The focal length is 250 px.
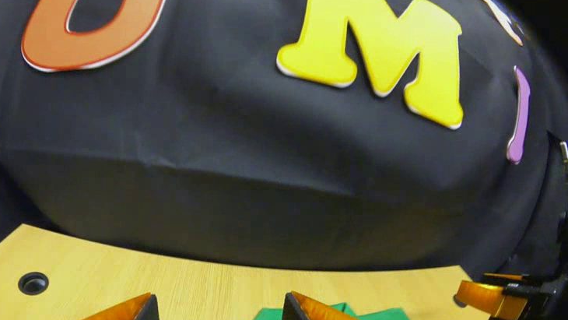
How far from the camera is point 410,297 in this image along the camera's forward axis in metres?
0.347

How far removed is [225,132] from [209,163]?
0.049 meters

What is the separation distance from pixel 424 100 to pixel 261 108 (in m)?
0.255

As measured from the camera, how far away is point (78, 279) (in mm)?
219

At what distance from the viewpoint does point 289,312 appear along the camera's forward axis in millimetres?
123

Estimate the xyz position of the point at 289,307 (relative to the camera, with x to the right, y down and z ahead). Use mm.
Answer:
(8, 97, 124)

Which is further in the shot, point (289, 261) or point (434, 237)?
point (434, 237)

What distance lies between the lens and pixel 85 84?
25.0 cm

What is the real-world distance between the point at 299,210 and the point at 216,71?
0.242 metres

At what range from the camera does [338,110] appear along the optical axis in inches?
12.76

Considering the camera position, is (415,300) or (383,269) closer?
(415,300)

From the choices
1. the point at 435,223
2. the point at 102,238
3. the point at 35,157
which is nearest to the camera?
the point at 35,157

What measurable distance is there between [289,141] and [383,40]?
231 mm

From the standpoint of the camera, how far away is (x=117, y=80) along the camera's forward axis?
0.864ft

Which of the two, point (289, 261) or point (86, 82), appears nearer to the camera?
point (86, 82)

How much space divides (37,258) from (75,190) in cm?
14.9

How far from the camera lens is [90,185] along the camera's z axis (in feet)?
0.928

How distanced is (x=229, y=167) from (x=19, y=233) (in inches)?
16.58

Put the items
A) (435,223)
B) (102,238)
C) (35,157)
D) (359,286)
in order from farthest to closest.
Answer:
(435,223), (359,286), (102,238), (35,157)

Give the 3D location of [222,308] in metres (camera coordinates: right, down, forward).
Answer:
(-0.072, 0.221, 0.266)

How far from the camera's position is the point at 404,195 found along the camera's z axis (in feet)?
1.238

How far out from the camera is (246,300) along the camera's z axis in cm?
29.4

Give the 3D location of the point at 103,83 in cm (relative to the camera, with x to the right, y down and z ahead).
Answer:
(-22.9, -13.1, 25.8)
